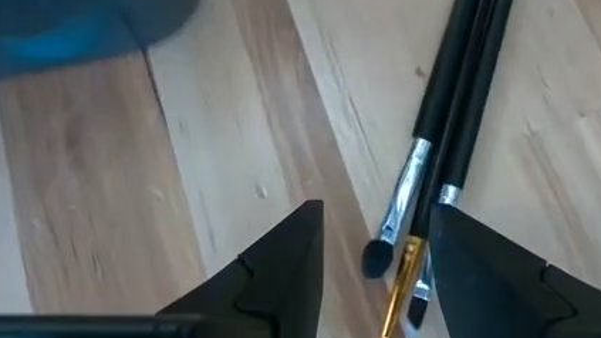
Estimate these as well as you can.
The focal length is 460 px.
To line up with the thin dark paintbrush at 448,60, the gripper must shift right.
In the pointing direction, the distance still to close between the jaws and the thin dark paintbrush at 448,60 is 39 millimeters.
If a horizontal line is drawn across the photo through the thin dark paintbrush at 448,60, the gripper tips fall below it.
